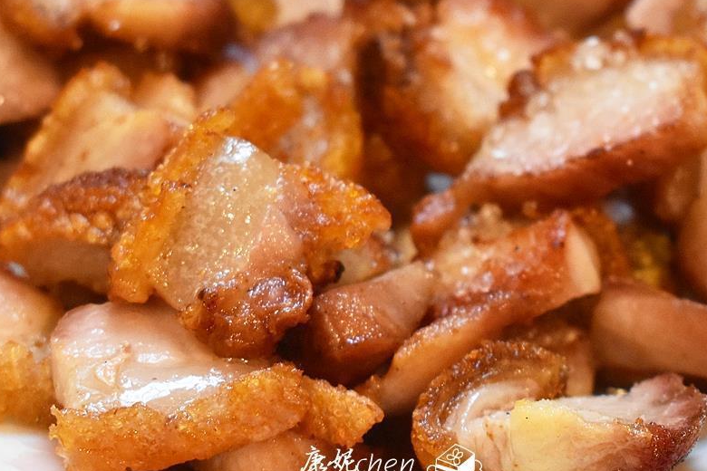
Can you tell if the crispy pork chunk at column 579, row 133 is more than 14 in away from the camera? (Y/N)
N
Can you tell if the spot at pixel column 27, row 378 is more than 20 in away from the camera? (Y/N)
N
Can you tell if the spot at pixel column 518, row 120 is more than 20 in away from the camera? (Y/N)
N
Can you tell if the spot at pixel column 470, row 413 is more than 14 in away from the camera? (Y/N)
N
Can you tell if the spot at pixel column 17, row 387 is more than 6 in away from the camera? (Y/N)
Y
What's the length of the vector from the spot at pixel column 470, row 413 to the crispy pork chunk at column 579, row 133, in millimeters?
roughly 48 mm
